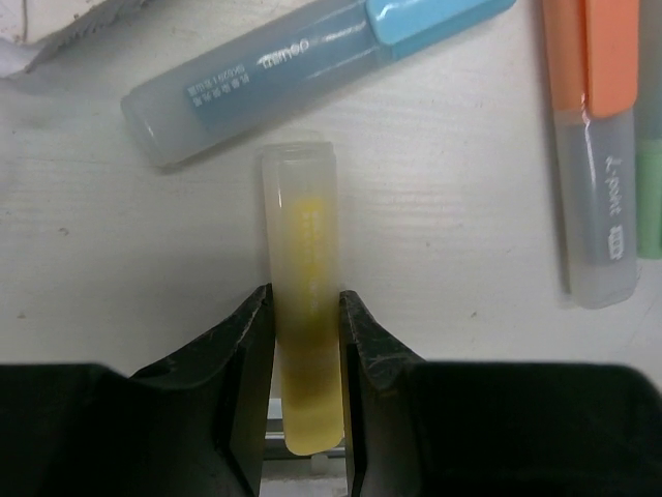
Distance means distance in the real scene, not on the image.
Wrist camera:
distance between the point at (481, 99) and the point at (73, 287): 6.1 inches.
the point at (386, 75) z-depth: 5.0 inches.
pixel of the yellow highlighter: (304, 259)
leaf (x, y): Leaf not visible.
